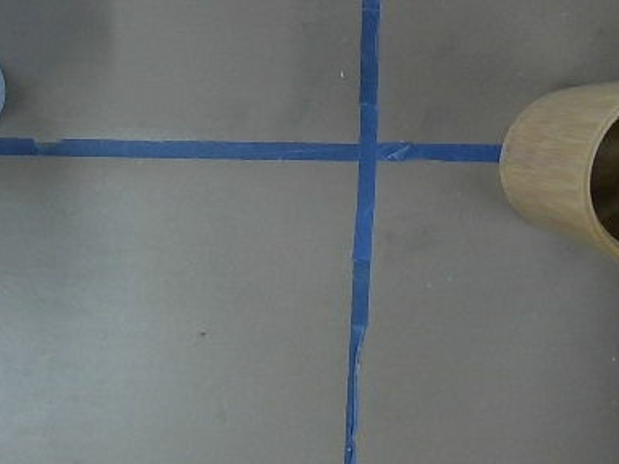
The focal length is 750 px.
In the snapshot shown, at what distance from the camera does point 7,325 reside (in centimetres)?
44.5

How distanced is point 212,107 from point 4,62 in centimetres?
12.0

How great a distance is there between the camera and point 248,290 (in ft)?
1.447

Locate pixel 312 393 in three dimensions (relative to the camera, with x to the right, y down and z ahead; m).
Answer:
(0.002, 0.098, 0.451)

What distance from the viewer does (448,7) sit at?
1.369 feet

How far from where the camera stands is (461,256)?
0.438 meters

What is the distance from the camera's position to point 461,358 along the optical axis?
17.62 inches

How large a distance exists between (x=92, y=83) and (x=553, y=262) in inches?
11.09

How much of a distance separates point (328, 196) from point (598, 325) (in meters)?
0.175

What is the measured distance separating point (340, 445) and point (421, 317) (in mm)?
94

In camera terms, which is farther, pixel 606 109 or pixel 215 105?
pixel 215 105

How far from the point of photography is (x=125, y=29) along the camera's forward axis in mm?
419

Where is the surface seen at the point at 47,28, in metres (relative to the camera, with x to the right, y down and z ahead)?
(-0.146, -0.113, 0.419)

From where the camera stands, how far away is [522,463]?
45.8 cm

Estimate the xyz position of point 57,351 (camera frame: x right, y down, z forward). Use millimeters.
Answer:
(-153, 72, 447)

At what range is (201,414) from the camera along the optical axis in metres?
0.453

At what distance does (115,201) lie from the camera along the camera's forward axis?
0.434 metres

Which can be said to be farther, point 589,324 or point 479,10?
point 589,324

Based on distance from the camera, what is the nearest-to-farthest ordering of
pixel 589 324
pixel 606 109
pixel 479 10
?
1. pixel 606 109
2. pixel 479 10
3. pixel 589 324

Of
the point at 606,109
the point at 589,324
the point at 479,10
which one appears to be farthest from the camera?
the point at 589,324

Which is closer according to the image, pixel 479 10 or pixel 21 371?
pixel 479 10

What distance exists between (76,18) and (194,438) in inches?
10.05

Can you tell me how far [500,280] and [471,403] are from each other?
0.077 meters
